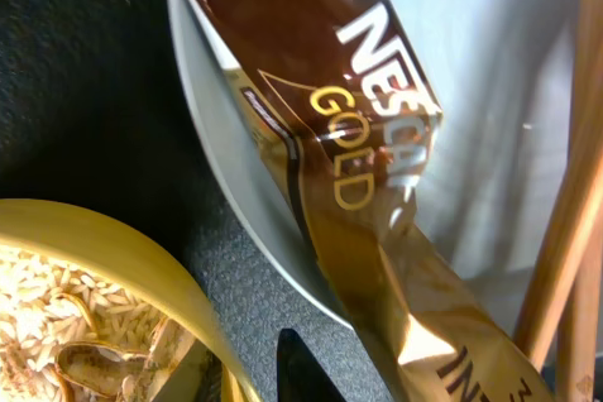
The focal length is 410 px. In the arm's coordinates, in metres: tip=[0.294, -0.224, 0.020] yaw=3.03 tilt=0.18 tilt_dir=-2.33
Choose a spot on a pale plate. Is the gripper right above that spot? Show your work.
Pale plate: at (488, 25)
Going straight down, the gripper lands at: (239, 290)
Gap right in the image ≈ 0.061 m
Gap up in the image ≈ 0.073 m
Image right, in the arm's axes = (cos(yaw), sin(yaw)) = (cos(3.03), sin(3.03)) = (-0.994, 0.111)
Image up, in the arm's axes = (-sin(yaw), cos(yaw)) = (-0.111, -0.994)
Move = gap right * image right + gap up * image up = 0.061 * (-0.994, 0.111) + 0.073 * (-0.111, -0.994) = (-0.069, -0.066) m
New position = tip + move = (0.294, -0.224) + (-0.069, -0.066) = (0.225, -0.290) m
Distance to move = sqrt((-0.069)^2 + (-0.066)^2) = 0.095 m
Lined up (within 0.02 m)? 0.095 >= 0.02, so no
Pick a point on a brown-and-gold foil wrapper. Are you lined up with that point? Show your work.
Brown-and-gold foil wrapper: at (329, 84)
Going straight down, the gripper lands at: (239, 290)
Gap right in the image ≈ 0.015 m
Gap up in the image ≈ 0.059 m
Image right, in the arm's axes = (cos(yaw), sin(yaw)) = (cos(3.03), sin(3.03)) = (-0.994, 0.111)
Image up, in the arm's axes = (-sin(yaw), cos(yaw)) = (-0.111, -0.994)
Move = gap right * image right + gap up * image up = 0.015 * (-0.994, 0.111) + 0.059 * (-0.111, -0.994) = (-0.021, -0.057) m
New position = tip + move = (0.294, -0.224) + (-0.021, -0.057) = (0.273, -0.281) m
Distance to move = sqrt((-0.021)^2 + (-0.057)^2) = 0.061 m
Lined up (within 0.02 m)? 0.061 >= 0.02, so no
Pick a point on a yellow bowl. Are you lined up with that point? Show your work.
Yellow bowl: at (62, 230)
Going straight down, the gripper lands at: (239, 290)
Gap right in the image ≈ -0.040 m
Gap up in the image ≈ 0.028 m
Image right, in the arm's axes = (cos(yaw), sin(yaw)) = (cos(3.03), sin(3.03)) = (-0.994, 0.111)
Image up, in the arm's axes = (-sin(yaw), cos(yaw)) = (-0.111, -0.994)
Move = gap right * image right + gap up * image up = -0.040 * (-0.994, 0.111) + 0.028 * (-0.111, -0.994) = (0.037, -0.032) m
New position = tip + move = (0.294, -0.224) + (0.037, -0.032) = (0.331, -0.256) m
Distance to move = sqrt(0.037^2 + (-0.032)^2) = 0.049 m
Lined up (within 0.02 m)? 0.049 >= 0.02, so no
